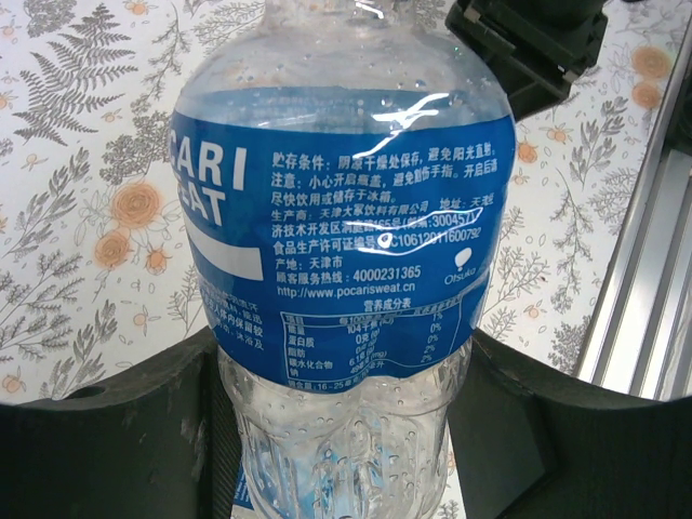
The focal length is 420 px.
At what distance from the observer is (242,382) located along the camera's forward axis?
0.293 feet

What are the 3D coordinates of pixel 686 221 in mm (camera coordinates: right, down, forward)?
(304, -35, 370)

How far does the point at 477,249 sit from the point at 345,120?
0.032m

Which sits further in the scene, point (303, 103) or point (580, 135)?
point (580, 135)

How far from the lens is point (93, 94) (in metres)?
0.385

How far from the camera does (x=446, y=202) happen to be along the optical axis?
0.067 meters

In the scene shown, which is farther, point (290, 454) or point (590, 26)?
point (590, 26)

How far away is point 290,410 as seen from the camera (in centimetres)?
8.5

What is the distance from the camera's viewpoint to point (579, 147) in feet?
1.269

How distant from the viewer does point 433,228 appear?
0.221ft

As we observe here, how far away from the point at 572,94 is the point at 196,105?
43.7 cm

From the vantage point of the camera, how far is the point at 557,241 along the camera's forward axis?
0.359 m

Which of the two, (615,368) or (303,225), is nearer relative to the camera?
(303,225)

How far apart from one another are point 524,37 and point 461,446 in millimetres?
257

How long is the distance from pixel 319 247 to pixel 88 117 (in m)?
0.408

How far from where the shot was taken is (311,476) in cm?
9.7

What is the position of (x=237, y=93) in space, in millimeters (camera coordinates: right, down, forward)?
(-16, -26, 65)

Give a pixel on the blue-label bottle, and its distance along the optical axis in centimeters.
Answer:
(341, 207), 6.2 centimeters
